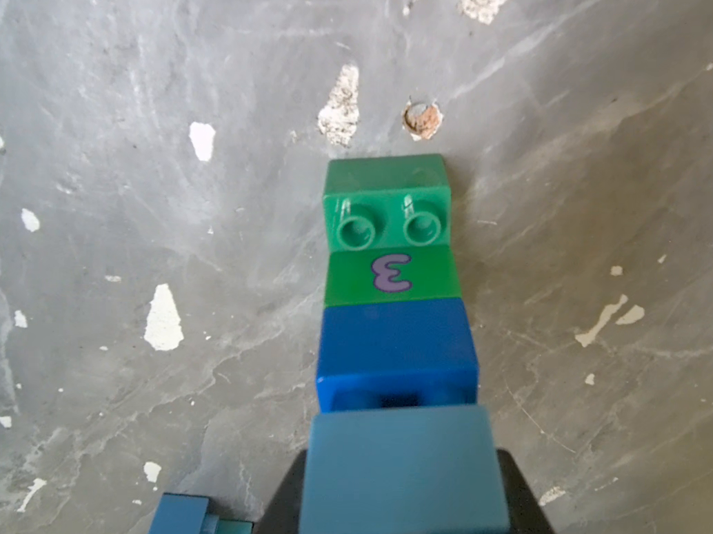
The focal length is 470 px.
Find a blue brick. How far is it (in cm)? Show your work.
Position in the image: (397, 355)
Endpoints: (318, 359), (474, 350)
Size in pixels = √((474 − 318)² + (359 − 350)²) = 156 px
Physical size ≈ 3.1 cm
Distance = focal length × physical size / size in pixels = 470 × 3.1 / 156 = 9.3 cm
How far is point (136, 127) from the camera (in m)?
0.120
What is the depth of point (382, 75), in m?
0.117
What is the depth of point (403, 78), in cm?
11.7
